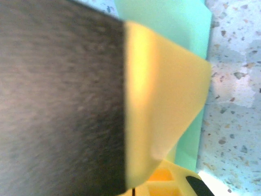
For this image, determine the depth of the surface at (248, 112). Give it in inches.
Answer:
2.9 in or so.
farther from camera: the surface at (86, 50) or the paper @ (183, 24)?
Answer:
The paper @ (183, 24).
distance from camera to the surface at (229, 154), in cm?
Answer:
Roughly 8.2 cm from the viewpoint.
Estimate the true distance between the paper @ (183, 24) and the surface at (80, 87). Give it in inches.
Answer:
Best guess: 3.0 in.
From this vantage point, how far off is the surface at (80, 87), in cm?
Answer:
About 2.5 cm from the camera.
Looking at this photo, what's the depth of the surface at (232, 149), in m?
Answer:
The camera is 0.081 m from the surface at (232, 149).
